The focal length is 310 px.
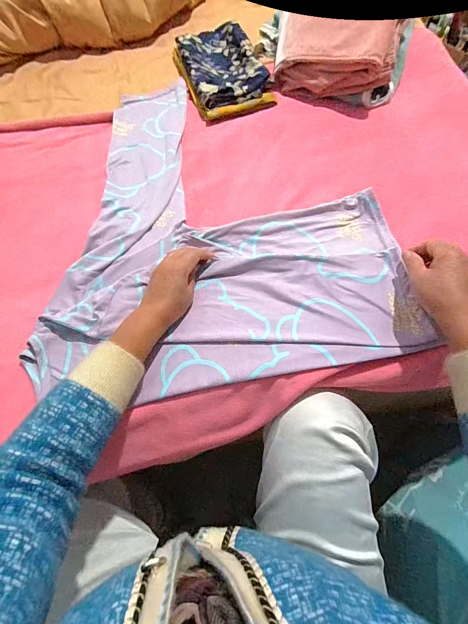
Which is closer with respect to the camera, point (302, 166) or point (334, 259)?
point (334, 259)

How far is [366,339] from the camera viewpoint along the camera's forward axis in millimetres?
444

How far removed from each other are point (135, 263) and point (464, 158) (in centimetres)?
63.6

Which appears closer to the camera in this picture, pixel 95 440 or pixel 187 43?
pixel 95 440

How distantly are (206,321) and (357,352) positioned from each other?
0.732 ft

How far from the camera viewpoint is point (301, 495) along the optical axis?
1.327ft

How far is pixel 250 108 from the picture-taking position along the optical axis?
0.64 metres

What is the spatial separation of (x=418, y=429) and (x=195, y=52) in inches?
39.00

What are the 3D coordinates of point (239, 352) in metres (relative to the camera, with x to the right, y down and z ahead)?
(0.008, 0.059, 0.443)

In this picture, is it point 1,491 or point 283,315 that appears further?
point 283,315

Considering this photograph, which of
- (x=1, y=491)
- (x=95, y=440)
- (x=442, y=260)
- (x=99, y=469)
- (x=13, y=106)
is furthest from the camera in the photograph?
(x=13, y=106)

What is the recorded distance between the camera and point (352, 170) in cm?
58.7

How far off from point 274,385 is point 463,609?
14.95 inches

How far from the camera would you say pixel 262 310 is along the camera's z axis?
46.7 centimetres

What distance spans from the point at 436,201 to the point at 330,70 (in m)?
0.34

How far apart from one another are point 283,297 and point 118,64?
2.364ft

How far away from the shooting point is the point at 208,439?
458 millimetres

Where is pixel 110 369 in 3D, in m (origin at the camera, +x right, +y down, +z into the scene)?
(-0.149, 0.069, 0.371)

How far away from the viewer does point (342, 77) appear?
0.62 metres

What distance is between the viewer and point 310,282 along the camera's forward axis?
48.4 cm

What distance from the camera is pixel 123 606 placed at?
232 millimetres

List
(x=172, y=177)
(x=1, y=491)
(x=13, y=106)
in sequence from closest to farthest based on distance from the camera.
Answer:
(x=1, y=491) → (x=172, y=177) → (x=13, y=106)

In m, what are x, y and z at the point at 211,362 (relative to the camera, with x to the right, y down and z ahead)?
(-0.032, 0.072, 0.436)
